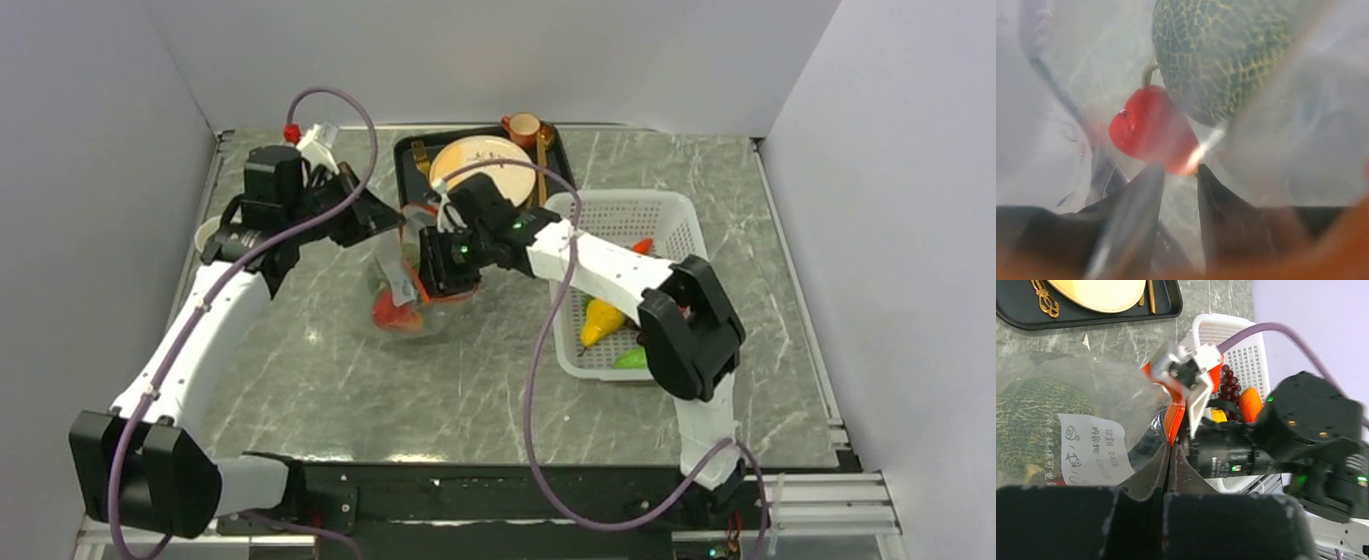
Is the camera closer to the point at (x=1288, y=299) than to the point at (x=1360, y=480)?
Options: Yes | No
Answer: No
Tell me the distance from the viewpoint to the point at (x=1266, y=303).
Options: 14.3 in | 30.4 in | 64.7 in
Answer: 30.4 in
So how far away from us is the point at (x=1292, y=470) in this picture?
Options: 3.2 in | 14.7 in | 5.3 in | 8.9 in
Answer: 8.9 in
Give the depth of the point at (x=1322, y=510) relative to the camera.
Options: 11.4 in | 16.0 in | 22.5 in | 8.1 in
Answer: 8.1 in
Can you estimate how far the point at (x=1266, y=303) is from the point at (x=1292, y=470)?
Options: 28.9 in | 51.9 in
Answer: 28.9 in
